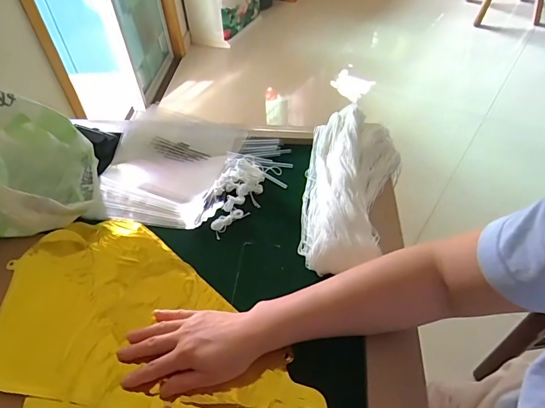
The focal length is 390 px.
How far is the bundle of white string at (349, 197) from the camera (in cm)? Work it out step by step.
Edge pixels: (353, 103), (319, 276)
Actual span ≈ 25.5 cm
Span in the image = √((353 - 319)² + (276 - 103)²) = 176 px
Depth = focal length · actual span / span in the image = 390 · 25.5 / 176 = 56.5 cm
